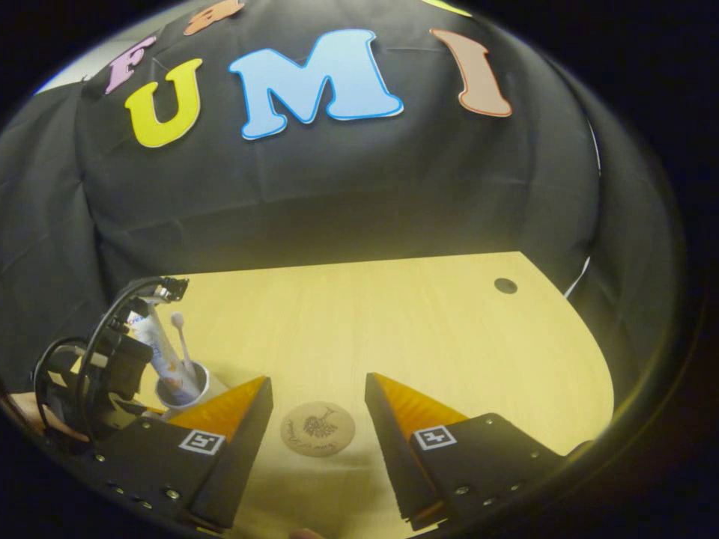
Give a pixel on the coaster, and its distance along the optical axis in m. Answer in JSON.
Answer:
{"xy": [318, 427], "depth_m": 0.230}

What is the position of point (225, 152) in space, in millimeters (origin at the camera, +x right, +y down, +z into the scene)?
(-306, -327, 449)

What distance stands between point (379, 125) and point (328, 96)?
0.418 feet

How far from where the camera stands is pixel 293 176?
19.08 inches

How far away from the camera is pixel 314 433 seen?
0.222 metres

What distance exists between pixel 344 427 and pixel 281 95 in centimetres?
68.2

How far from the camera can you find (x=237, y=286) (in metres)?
0.513

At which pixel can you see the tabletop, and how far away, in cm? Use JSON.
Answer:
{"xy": [405, 330], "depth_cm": 37.5}

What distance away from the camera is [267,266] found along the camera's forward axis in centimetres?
61.6

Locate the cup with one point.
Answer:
[183,390]

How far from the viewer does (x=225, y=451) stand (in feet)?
0.174

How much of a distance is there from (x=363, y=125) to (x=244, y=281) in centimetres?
48.3

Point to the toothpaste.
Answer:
[159, 352]

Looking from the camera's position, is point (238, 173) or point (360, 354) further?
point (238, 173)

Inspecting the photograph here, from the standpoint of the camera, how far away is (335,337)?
0.375 meters

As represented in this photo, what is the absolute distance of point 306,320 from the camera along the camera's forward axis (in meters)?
0.411

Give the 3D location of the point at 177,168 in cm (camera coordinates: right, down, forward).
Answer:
(-46.2, -31.8, 45.0)

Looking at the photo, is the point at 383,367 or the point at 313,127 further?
the point at 313,127

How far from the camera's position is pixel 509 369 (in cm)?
27.3

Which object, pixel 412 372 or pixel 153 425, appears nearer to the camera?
pixel 153 425

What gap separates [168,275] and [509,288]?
94.7 cm
